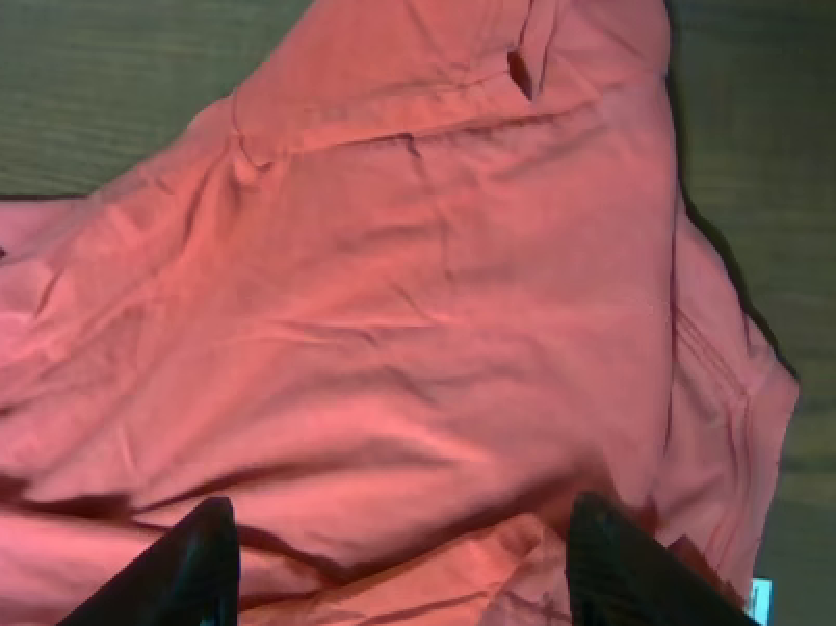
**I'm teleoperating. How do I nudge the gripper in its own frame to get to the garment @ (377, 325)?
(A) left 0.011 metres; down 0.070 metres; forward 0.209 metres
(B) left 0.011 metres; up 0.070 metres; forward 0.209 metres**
(A)

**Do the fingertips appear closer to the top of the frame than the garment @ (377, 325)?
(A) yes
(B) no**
(B)

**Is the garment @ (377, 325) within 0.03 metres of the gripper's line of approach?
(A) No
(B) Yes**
(A)

